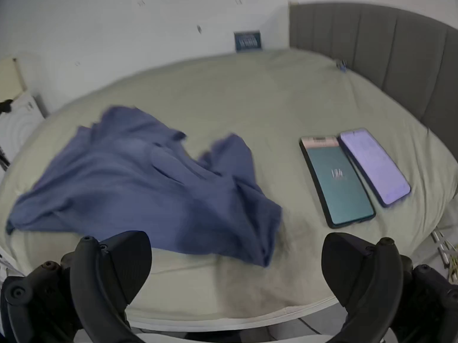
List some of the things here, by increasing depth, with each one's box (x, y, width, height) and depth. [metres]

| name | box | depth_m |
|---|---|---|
| black smartphone | [300, 137, 76, 91] | 0.192 |
| dark blue box | [234, 31, 28, 21] | 0.959 |

